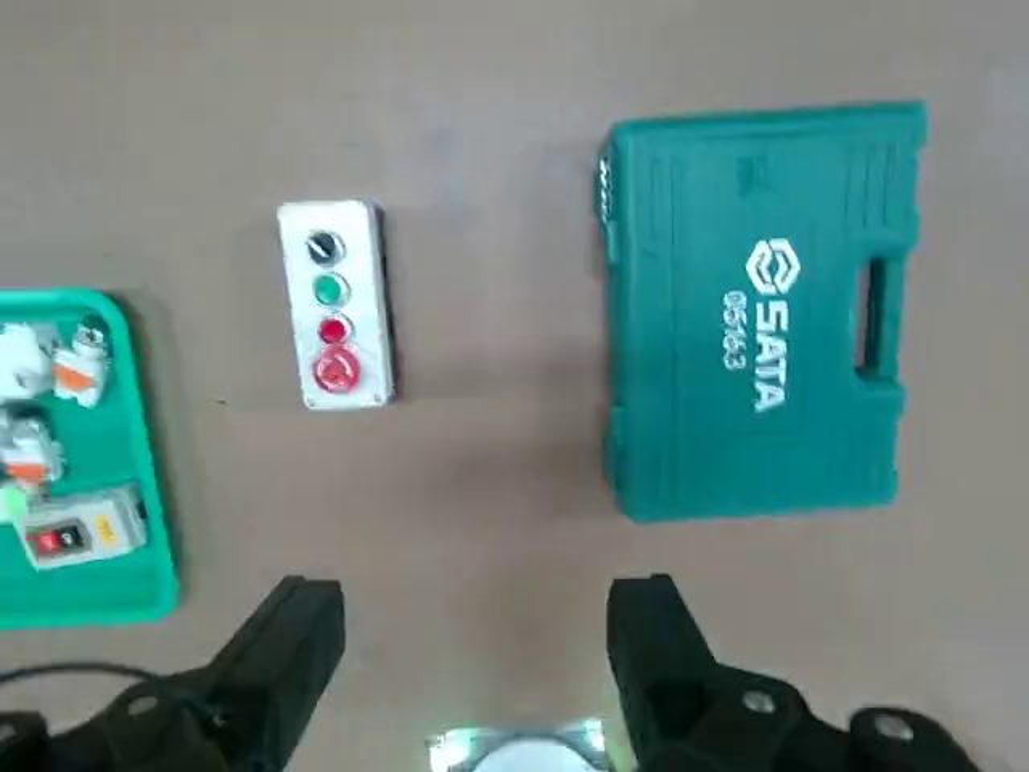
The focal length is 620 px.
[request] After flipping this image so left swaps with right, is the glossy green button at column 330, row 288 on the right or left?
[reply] right
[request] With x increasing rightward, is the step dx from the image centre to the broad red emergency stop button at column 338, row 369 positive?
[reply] no
